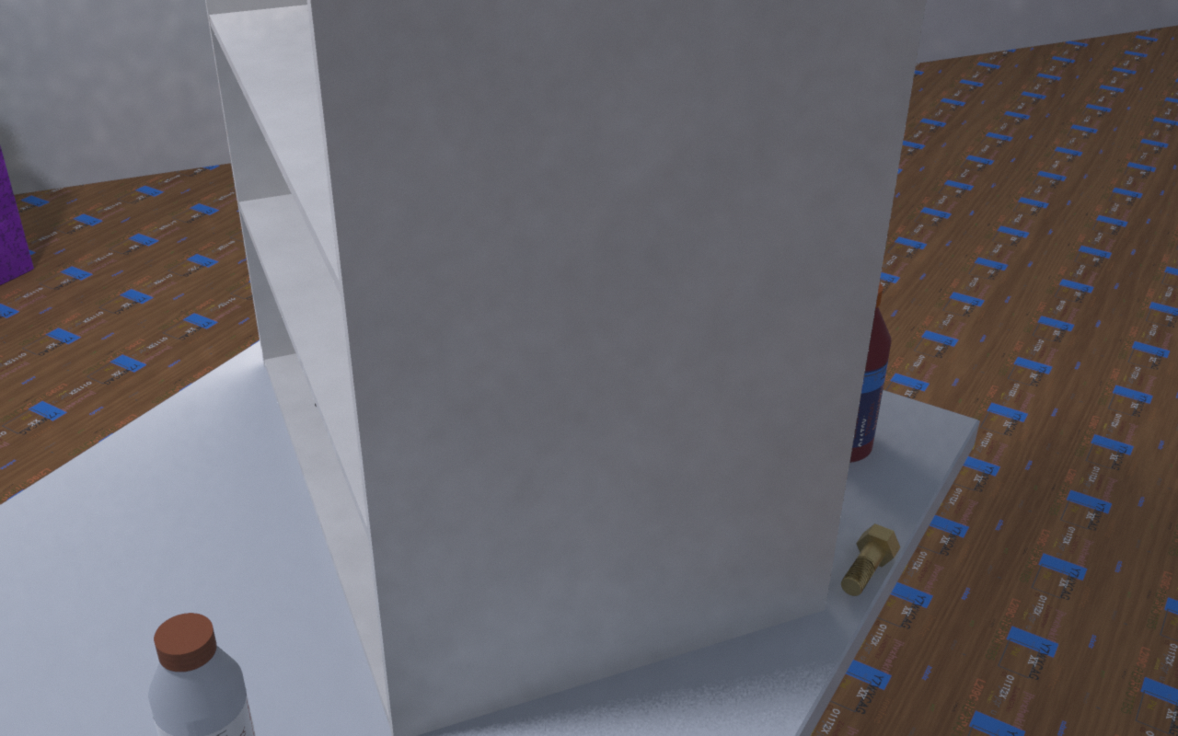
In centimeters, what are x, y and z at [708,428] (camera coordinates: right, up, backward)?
(6.9, -3.5, -70.5)

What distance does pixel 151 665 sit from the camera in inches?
31.12

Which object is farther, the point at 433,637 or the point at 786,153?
the point at 433,637

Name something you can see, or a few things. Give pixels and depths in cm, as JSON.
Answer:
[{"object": "bottle", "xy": [197, 683], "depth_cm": 63.8}]

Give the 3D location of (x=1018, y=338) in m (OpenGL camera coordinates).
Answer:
(0.819, 0.057, -2.318)

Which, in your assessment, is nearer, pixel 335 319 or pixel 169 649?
pixel 169 649

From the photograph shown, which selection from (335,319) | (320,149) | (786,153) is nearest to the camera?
(786,153)

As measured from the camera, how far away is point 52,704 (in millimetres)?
763

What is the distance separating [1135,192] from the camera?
2.870 m

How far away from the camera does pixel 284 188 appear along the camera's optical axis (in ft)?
3.291

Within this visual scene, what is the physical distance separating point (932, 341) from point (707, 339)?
1.736 metres

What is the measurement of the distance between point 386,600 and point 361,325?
0.588 feet

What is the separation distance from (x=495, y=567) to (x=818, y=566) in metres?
0.238

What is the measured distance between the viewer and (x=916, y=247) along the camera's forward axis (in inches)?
103.34

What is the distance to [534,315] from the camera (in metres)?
0.616

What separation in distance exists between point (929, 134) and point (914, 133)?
4.0 cm

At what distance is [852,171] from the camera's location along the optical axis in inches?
25.49

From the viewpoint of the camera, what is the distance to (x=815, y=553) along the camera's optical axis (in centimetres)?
80.4
